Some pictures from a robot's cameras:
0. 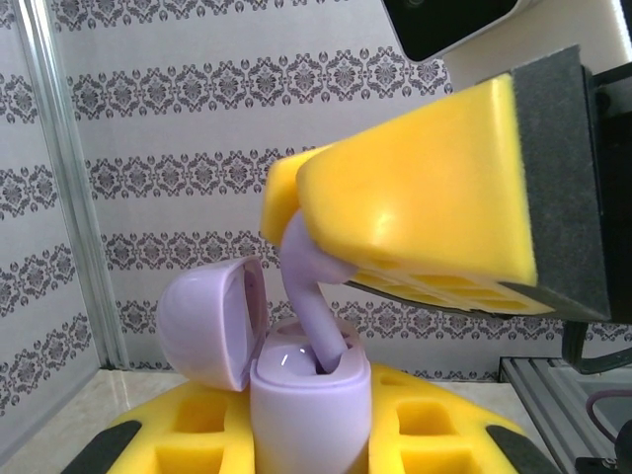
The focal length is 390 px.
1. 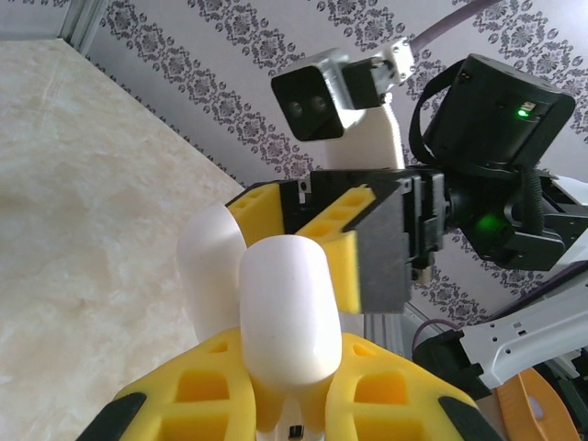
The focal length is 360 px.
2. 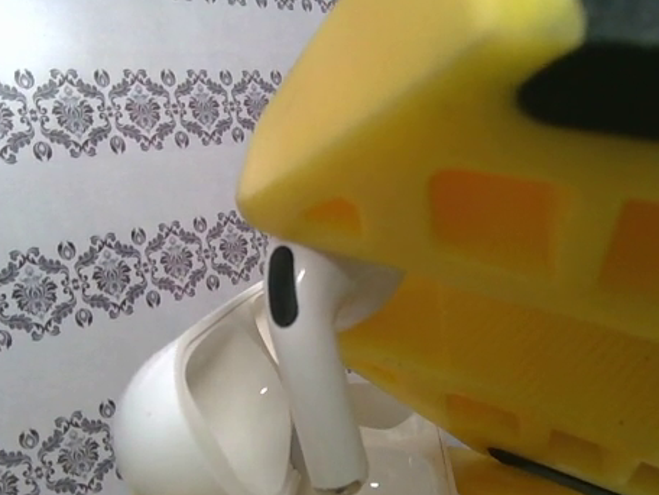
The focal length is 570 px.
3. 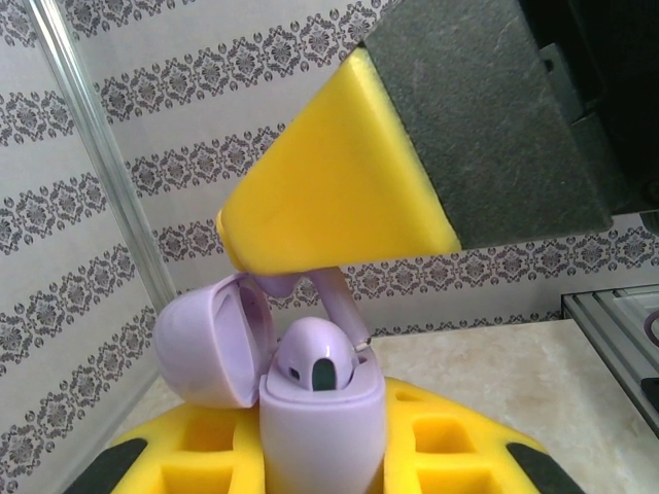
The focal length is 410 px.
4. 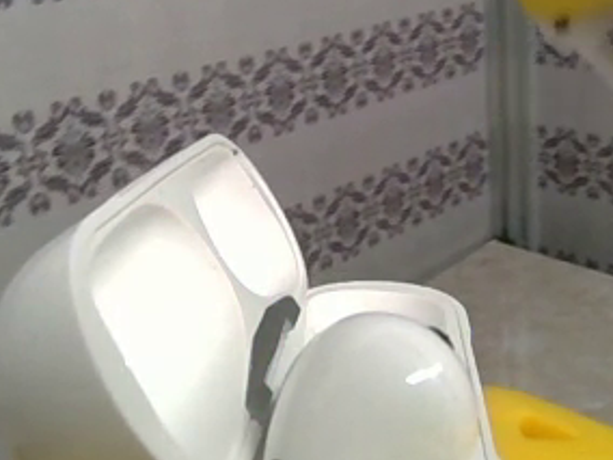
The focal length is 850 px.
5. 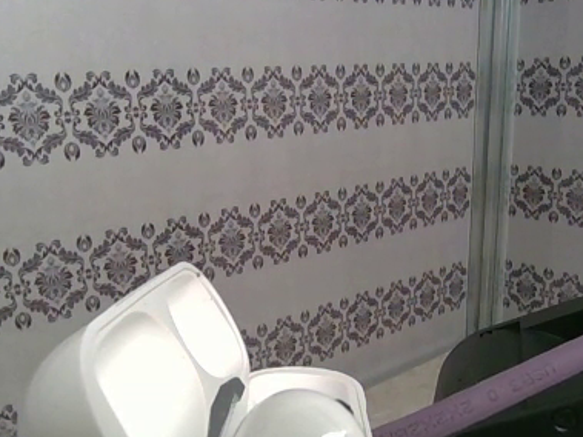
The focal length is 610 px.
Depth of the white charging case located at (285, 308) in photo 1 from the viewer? Somewhere near 6.8 cm.
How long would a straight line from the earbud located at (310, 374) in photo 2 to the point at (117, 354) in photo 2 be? That's roughly 47.1 cm.
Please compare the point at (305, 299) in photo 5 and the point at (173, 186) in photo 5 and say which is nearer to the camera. The point at (173, 186) in photo 5, I think.
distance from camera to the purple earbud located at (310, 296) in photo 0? Roughly 7.0 cm.
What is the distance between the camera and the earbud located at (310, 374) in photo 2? About 5.5 cm from the camera.
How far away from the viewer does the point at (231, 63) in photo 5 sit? I'd estimate 58.2 cm.
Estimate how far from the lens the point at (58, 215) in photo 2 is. Roughly 46.4 cm from the viewpoint.
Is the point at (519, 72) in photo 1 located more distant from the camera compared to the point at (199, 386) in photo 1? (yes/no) yes
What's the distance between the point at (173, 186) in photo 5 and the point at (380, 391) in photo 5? About 34.6 cm.
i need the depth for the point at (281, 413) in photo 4 6.4 cm.
